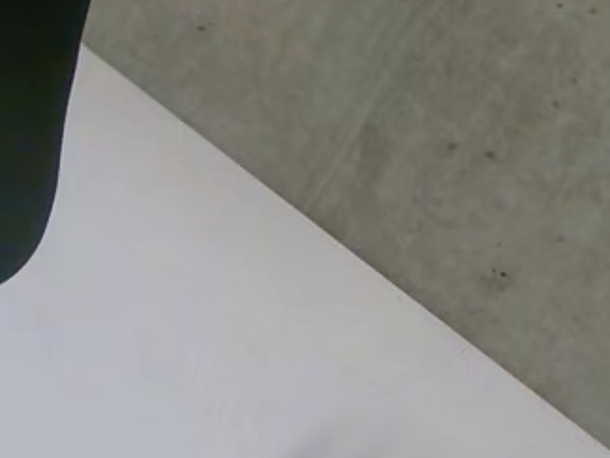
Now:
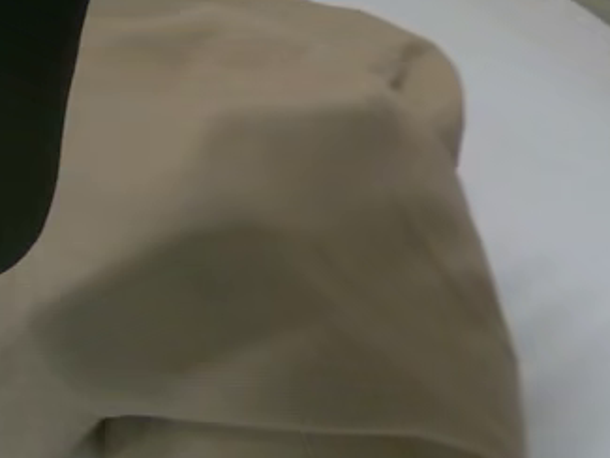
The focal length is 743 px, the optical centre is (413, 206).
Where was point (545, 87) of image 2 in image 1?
[161, 234]
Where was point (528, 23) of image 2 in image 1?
[157, 167]
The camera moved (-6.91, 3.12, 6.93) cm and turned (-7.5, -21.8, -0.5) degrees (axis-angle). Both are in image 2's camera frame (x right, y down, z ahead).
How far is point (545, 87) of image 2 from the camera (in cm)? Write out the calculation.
In image 1: (161, 234)
Lens distortion: small
With the camera's turn undone = (161, 234) rotated by (7.5, 21.8, 0.5) degrees = (453, 136)
Parallax in x = 453 - 545 = -92 px
Pixels from centre = 453 - 413 = 40 px
Depth = (focal length * move right - pixels from centre * move ahead) / parallax = (743 * (-6.91) - 40 * 6.93) / (-92) = (-5134.13 - 277.2) / (-92) = -5411.33 / (-92) = 58.8 cm
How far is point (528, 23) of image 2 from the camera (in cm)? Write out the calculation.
In image 1: (157, 167)
Lens distortion: small
With the camera's turn undone = (157, 167) rotated by (7.5, 21.8, 0.5) degrees = (449, 71)
Parallax in x = 449 - 528 = -79 px
Pixels from centre = 449 - 413 = 36 px
Depth = (focal length * move right - pixels from centre * move ahead) / parallax = (743 * (-6.91) - 36 * 6.93) / (-79) = (-5134.13 - 249.48) / (-79) = -5383.61 / (-79) = 68.1 cm
